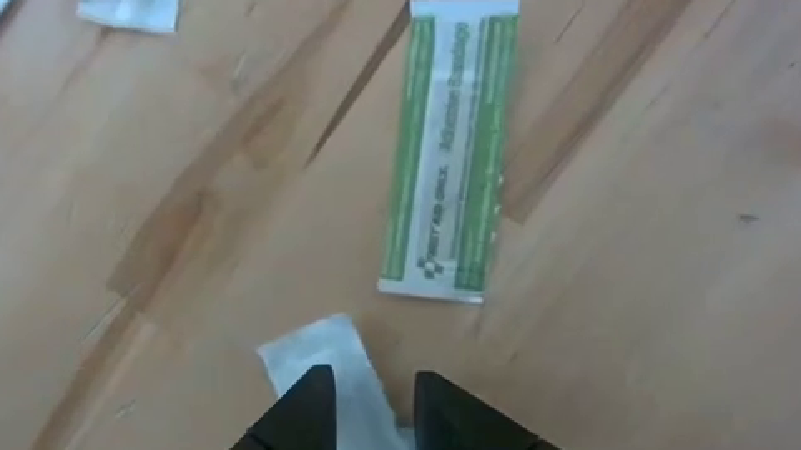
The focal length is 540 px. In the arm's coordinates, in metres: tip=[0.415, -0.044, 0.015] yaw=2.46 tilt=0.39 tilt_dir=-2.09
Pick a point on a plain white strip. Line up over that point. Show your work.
Plain white strip: at (364, 419)
Where the gripper would land: (379, 389)
Gap right in the image ~ -0.004 m
Gap up in the image ~ -0.007 m
Image right, in the arm's axes = (cos(yaw), sin(yaw)) = (cos(2.46), sin(2.46)) = (-0.777, 0.630)
Image up, in the arm's axes = (-sin(yaw), cos(yaw)) = (-0.630, -0.777)
Move = gap right * image right + gap up * image up = -0.004 * (-0.777, 0.630) + (-0.007) * (-0.630, -0.777) = (0.008, 0.003) m
Goal = tip + move = (0.415, -0.044) + (0.008, 0.003) = (0.423, -0.041) m
Length of the move = sqrt(0.008**2 + 0.003**2) = 0.009 m
Already lined up (within 0.02 m)? 0.009 < 0.02, so yes
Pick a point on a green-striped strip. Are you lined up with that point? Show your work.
Green-striped strip: at (451, 153)
Where the gripper would land: (379, 389)
Gap right in the image ~ 0.015 m
Gap up in the image ~ 0.048 m
Image right, in the arm's axes = (cos(yaw), sin(yaw)) = (cos(2.46), sin(2.46)) = (-0.777, 0.630)
Image up, in the arm's axes = (-sin(yaw), cos(yaw)) = (-0.630, -0.777)
Move = gap right * image right + gap up * image up = 0.015 * (-0.777, 0.630) + 0.048 * (-0.630, -0.777) = (-0.042, -0.028) m
Goal = tip + move = (0.415, -0.044) + (-0.042, -0.028) = (0.373, -0.072) m
Length of the move = sqrt((-0.042)**2 + (-0.028)**2) = 0.050 m
Lined up (within 0.02 m)? 0.050 >= 0.02, so no
